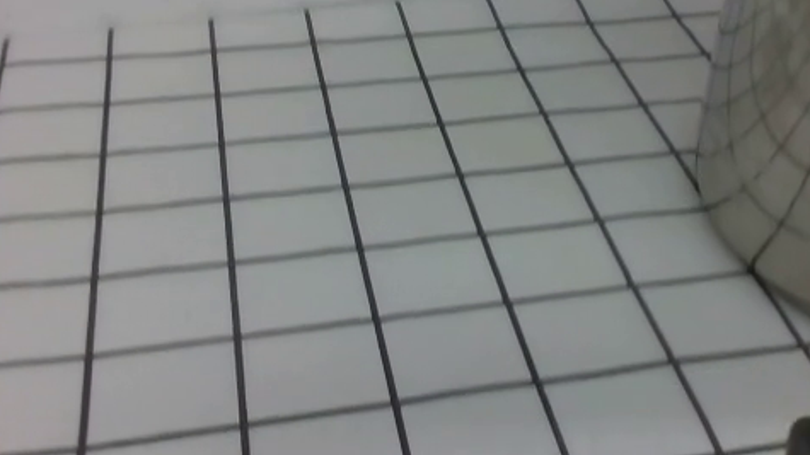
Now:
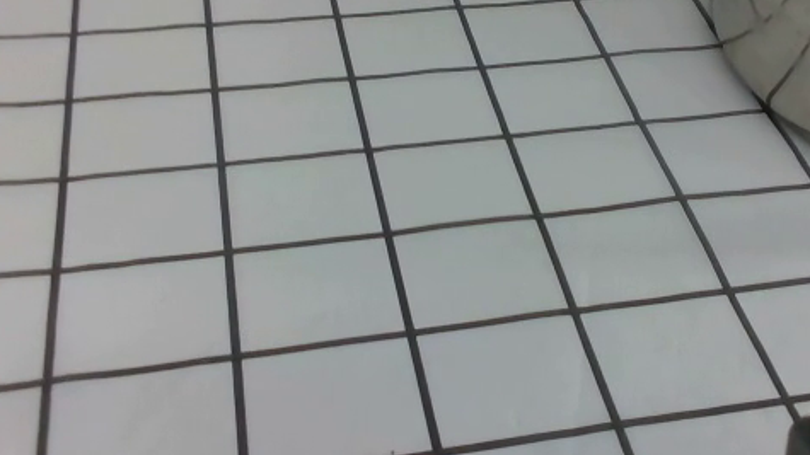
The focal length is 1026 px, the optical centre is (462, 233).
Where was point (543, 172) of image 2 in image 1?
[541, 340]
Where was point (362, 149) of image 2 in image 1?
[370, 318]
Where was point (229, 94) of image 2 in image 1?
[245, 268]
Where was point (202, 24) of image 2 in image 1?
[219, 199]
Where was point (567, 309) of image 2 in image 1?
out of view
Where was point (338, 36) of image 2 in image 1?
[347, 207]
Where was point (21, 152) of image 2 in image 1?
[49, 331]
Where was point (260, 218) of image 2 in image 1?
[273, 392]
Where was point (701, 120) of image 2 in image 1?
[691, 283]
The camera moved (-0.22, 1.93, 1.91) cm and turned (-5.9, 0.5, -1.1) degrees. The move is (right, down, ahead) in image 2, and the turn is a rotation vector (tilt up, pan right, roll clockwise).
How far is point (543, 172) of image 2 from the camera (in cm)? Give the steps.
Match in image 1: (541, 340)
Lens distortion: small
With the camera's turn undone = (541, 340) rotated by (5.9, -0.5, 1.1) degrees = (531, 235)
Parallax in y = 235 − 172 = 63 px
Pixels from centre = 235 − 233 = 2 px
Depth = (focal length × move down − pixels from centre × move ahead) / parallax = (1026 × 1.93 − 2 × 1.91) / 63 = (1980.18 − 3.82) / 63 = 1976.36 / 63 = 31.4 cm
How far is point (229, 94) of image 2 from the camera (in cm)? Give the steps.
Match in image 1: (245, 268)
Lens distortion: small
With the camera's turn undone = (245, 268) rotated by (5.9, -0.5, 1.1) degrees = (236, 158)
Parallax in y = 158 − 94 = 64 px
Pixels from centre = 158 − 233 = -75 px
Depth = (focal length × move down − pixels from centre × move ahead) / parallax = (1026 × 1.93 − (-75) × 1.91) / 64 = (1980.18 − (-143.25)) / 64 = 2123.43 / 64 = 33.2 cm
